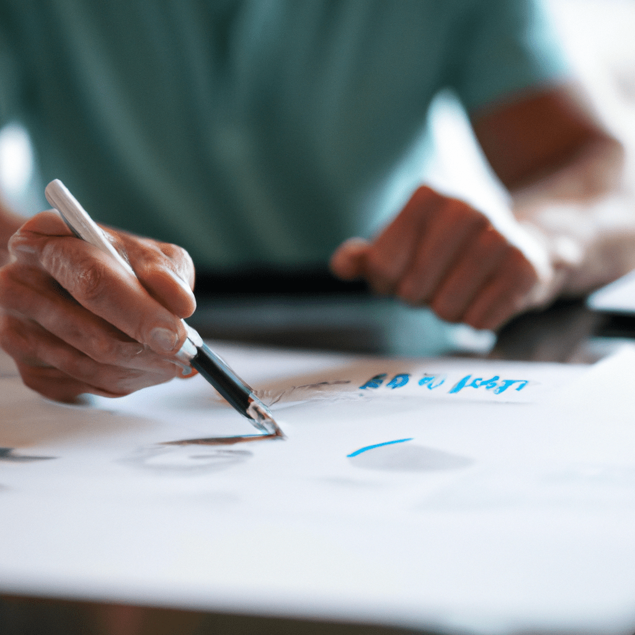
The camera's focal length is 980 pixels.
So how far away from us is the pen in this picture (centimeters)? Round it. 39
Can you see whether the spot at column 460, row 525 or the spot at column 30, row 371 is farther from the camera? spot at column 30, row 371
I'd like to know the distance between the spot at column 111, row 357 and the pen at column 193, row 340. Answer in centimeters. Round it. 4
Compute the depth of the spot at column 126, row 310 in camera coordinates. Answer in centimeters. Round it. 38
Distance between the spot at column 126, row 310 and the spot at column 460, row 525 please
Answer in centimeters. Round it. 15
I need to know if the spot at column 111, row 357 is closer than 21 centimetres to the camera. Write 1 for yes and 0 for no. 0
